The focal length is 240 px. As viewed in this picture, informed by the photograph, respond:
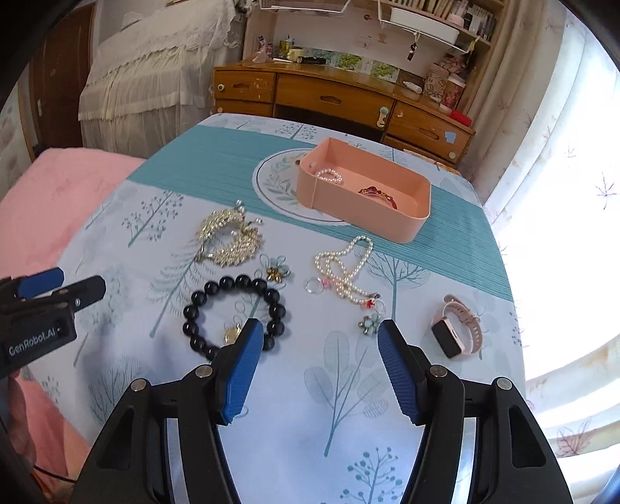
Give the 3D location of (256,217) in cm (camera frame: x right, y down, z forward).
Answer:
(-7.6, -5.8, 27.3)

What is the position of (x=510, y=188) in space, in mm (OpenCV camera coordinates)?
(565, -229, 507)

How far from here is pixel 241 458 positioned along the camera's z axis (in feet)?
0.422

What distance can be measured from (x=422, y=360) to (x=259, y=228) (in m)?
0.228

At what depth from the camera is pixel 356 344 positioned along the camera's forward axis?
0.665ft

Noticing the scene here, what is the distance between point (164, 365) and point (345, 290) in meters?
0.182

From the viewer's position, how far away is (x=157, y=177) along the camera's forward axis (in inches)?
11.67

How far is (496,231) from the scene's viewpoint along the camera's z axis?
513 millimetres

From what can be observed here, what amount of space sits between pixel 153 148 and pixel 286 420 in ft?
5.086

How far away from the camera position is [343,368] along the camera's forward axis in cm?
18.8

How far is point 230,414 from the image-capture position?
0.063 m

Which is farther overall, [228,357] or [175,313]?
[175,313]

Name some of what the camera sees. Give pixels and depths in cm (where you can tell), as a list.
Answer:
- small flower charm (370, 324): 21.5 cm
- pink tray (363, 194)
- pearl strand (345, 271)
- round placemat (274, 182): 32.1 cm
- black bead bracelet (234, 309)
- rose-coloured smartwatch (457, 325)

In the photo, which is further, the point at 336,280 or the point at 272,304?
the point at 336,280

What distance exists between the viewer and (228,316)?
0.197m

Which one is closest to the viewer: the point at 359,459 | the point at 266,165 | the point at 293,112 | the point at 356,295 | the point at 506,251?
the point at 359,459

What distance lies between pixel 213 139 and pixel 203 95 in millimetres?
876

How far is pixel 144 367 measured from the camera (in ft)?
0.497
